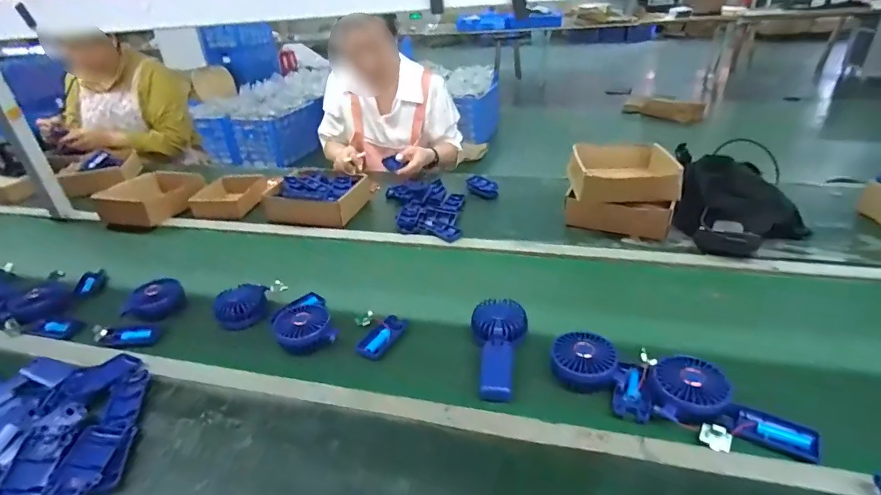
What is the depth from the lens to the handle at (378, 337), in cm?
74.3
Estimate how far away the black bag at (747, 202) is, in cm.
96.5
